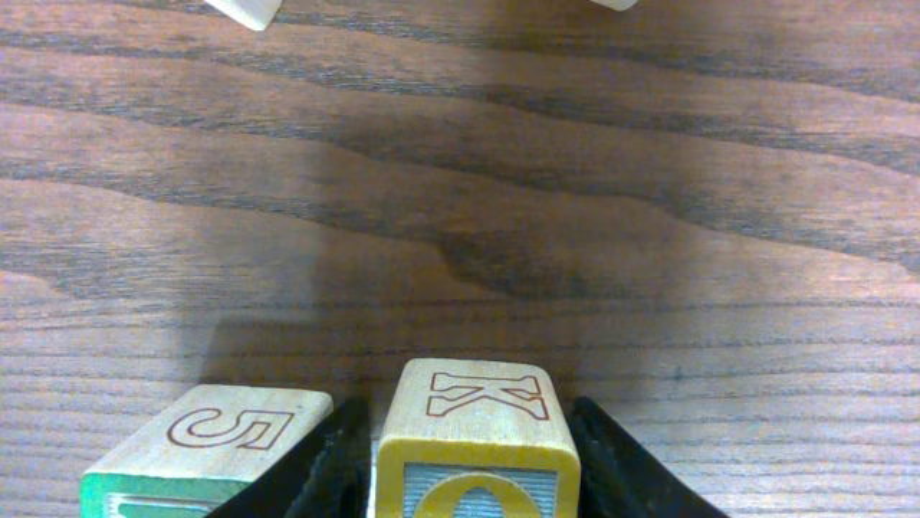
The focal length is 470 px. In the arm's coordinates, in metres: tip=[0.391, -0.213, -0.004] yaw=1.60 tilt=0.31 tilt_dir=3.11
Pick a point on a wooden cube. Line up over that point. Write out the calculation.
Wooden cube: pixel (477, 458)
Where the gripper would land: (458, 425)
Error right in the image: about 0.002 m
Error up in the image: about 0.007 m (measured parallel to the ground, though from here the point appears below the landing spot)
Image right, in the arm's axes = (cos(yaw), sin(yaw)) = (cos(1.60), sin(1.60)) = (-0.029, 1.000)
Image up, in the arm's axes = (-sin(yaw), cos(yaw)) = (-1.000, -0.029)
Move = error right * image right + error up * image up = 0.002 * (-0.029, 1.000) + 0.007 * (-1.000, -0.029) = (-0.007, 0.002) m
New position = tip + move = (0.391, -0.213) + (-0.007, 0.002) = (0.384, -0.211) m
Length of the move = sqrt((-0.007)^2 + 0.002^2) = 0.007 m
Lined up already (within 0.02 m)? 0.007 < 0.02, so yes
